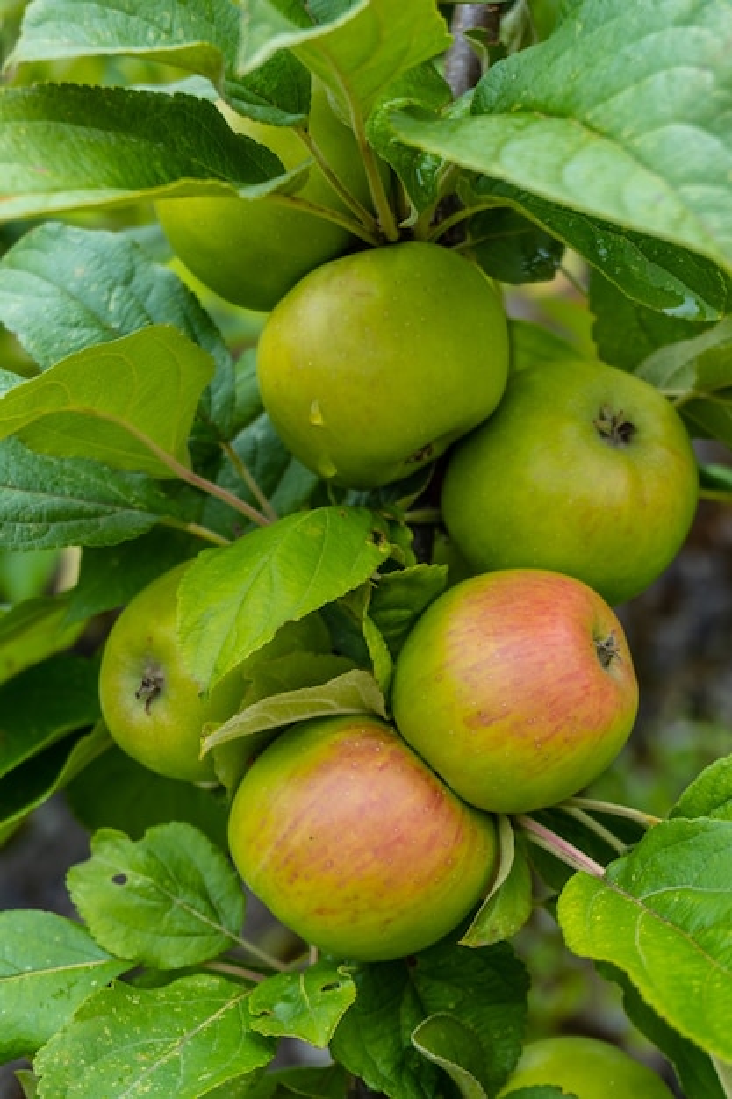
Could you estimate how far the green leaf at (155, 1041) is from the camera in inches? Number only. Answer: 20.5
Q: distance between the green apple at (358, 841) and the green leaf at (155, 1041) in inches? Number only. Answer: 3.2
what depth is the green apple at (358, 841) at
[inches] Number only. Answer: 19.9
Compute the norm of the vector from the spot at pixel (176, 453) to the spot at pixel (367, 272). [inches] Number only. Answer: 3.6
